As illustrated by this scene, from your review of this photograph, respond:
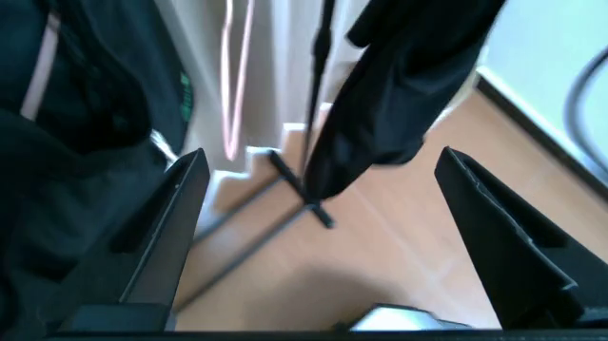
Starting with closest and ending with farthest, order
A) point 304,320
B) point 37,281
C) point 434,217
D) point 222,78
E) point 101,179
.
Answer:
1. point 37,281
2. point 101,179
3. point 222,78
4. point 304,320
5. point 434,217

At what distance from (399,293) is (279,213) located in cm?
54.0

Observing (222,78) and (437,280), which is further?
(437,280)

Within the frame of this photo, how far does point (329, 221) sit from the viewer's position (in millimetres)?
1219

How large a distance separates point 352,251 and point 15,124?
1.13 meters

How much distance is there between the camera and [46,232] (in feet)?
0.76

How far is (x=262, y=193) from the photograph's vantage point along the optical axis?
1.26 meters

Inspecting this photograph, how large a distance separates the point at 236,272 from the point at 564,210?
1379 millimetres

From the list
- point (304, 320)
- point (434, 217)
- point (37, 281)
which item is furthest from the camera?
point (434, 217)

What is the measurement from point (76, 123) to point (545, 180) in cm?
167.2

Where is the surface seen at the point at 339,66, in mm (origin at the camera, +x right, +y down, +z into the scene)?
(131, -393, 1183)

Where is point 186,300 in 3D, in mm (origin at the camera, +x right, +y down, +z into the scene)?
(-418, 461, 1100)

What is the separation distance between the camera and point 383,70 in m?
0.39

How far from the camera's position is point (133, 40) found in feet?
1.43

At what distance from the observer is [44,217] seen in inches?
8.88

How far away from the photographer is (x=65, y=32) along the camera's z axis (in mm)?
297

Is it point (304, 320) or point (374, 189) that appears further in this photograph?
point (374, 189)

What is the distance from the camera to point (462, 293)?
3.846 ft

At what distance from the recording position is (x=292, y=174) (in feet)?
4.22

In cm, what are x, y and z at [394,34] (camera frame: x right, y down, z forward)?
(10.9, -16.5, 37.8)

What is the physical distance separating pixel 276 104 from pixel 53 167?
80.0cm

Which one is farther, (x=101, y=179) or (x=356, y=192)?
(x=356, y=192)

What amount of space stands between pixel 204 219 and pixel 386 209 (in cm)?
72.9
